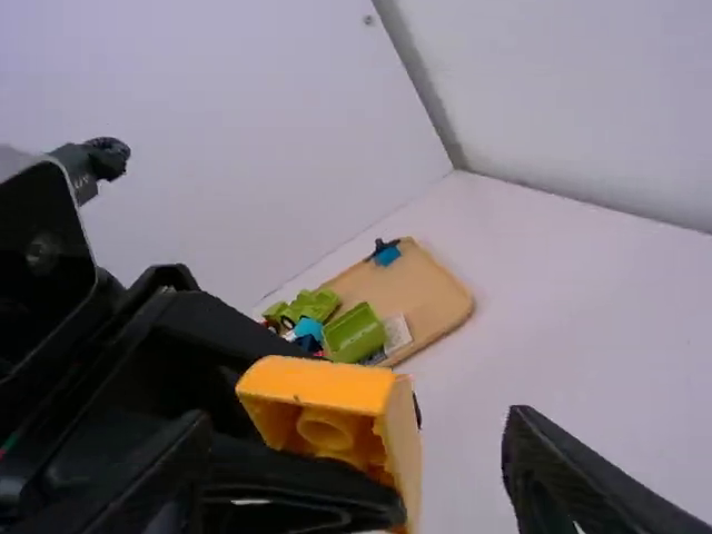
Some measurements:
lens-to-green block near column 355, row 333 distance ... 506 mm
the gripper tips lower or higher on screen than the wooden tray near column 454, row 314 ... lower
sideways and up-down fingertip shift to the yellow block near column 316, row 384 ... 9 mm to the left; 13 mm up
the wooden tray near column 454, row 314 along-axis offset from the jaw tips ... 345 mm
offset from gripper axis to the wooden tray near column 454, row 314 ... 105 mm to the right; 180 mm down
